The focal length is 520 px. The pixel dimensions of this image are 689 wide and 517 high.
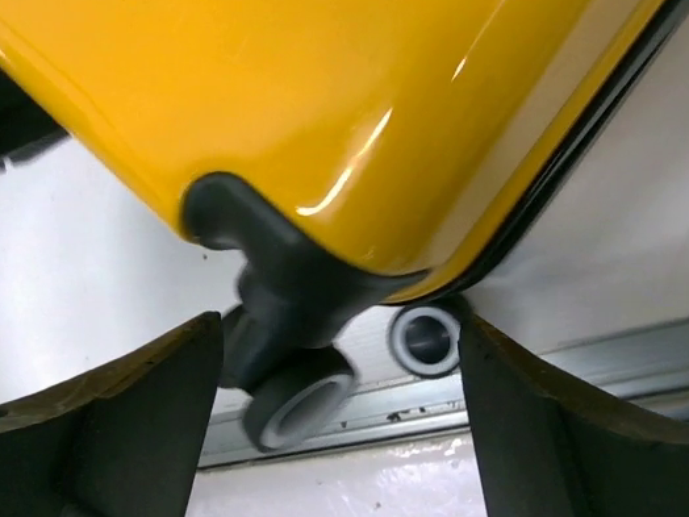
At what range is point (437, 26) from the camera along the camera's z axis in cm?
12.2

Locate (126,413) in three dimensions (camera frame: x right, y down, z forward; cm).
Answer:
(-3.8, 2.7, 9.0)

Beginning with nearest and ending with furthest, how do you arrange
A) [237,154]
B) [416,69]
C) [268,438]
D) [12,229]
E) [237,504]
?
[416,69] → [237,154] → [268,438] → [237,504] → [12,229]

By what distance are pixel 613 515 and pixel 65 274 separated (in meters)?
0.616

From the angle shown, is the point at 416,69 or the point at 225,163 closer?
the point at 416,69

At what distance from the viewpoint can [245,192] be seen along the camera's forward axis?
0.151m

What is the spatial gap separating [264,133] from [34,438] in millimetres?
101

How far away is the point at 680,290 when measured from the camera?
30.8cm

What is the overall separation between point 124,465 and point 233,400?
0.405 meters

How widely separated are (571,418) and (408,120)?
0.270 ft

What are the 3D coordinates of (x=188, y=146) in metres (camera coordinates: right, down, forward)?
(-0.048, -0.034, 0.160)

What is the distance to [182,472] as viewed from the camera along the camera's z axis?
0.386 feet

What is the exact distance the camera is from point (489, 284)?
0.361m

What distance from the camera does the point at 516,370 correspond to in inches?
3.88

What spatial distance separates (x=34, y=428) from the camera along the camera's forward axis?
2.75 inches

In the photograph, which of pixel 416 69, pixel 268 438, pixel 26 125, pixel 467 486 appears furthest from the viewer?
pixel 467 486

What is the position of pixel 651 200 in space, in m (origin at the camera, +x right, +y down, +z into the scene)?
(0.189, -0.036, 0.311)

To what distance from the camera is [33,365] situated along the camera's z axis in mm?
617

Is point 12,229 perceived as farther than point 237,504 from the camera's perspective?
Yes

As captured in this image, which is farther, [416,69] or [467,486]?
[467,486]

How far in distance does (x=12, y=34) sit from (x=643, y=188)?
334 millimetres

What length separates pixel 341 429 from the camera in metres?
0.430

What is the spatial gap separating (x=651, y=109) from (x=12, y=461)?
1.155 feet
